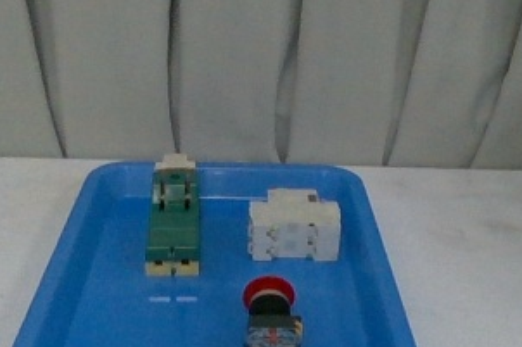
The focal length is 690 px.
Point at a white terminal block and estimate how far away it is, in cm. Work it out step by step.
Position in the image: (298, 225)
Edge pixels: (249, 223), (339, 225)
Size in pixels = sqrt((339 - 249)**2 + (225 - 223)**2) = 90 px
Real size ~ 7.5 cm
Depth = focal length * real size / size in pixels = 690 * 7.5 / 90 = 57.5 cm
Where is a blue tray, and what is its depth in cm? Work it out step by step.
Position in the image: (118, 339)
Edge pixels: (38, 286), (396, 292)
Size in pixels = sqrt((396 - 38)**2 + (292 - 286)**2) = 358 px
Real size ~ 25.8 cm
Depth = focal length * real size / size in pixels = 690 * 25.8 / 358 = 49.7 cm
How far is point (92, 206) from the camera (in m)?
0.602
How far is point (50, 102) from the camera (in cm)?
70.5
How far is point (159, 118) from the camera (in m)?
0.703
